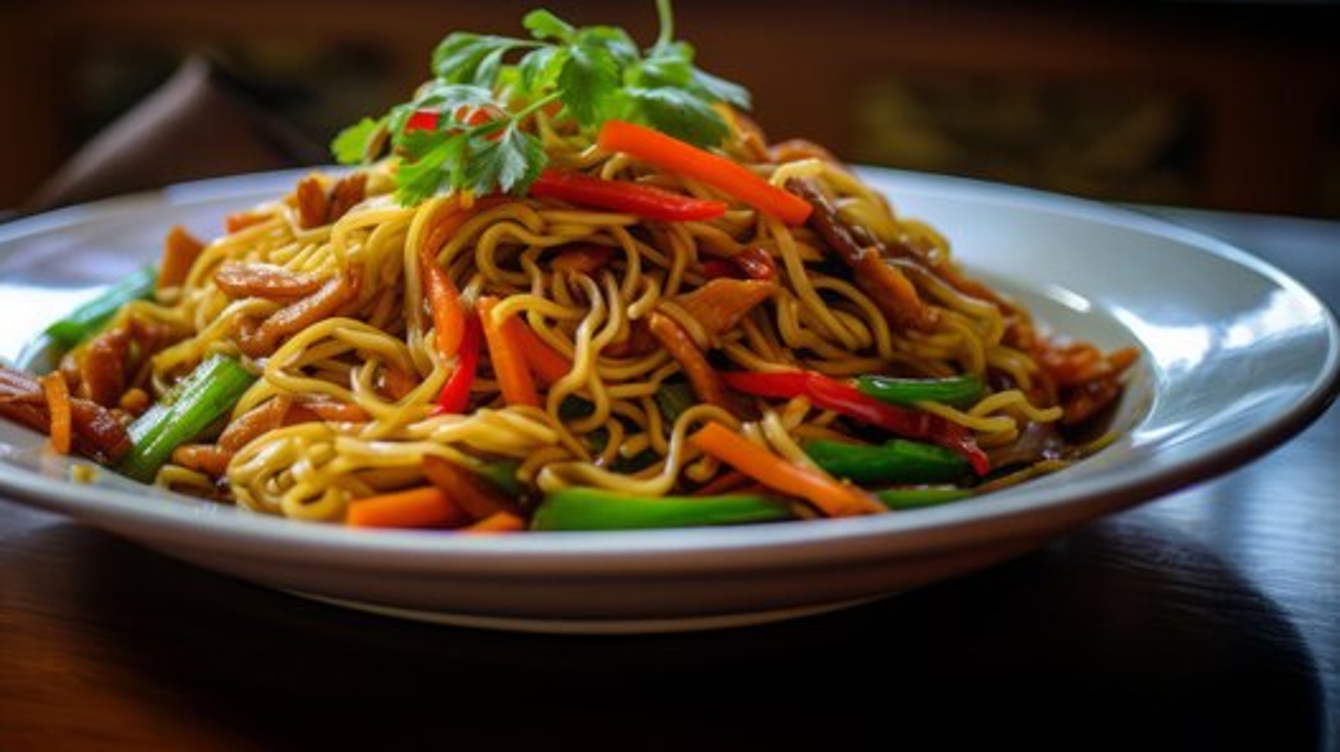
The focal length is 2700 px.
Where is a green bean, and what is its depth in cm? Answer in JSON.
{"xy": [652, 511], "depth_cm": 43.1}
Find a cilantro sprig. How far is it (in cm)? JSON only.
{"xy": [532, 82], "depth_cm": 50.2}
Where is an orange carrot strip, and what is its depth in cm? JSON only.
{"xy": [703, 168], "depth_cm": 49.6}
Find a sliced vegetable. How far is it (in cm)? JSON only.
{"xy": [860, 410], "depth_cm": 47.5}
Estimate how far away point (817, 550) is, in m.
0.382
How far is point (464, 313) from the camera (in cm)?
48.1
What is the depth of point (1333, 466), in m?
0.509
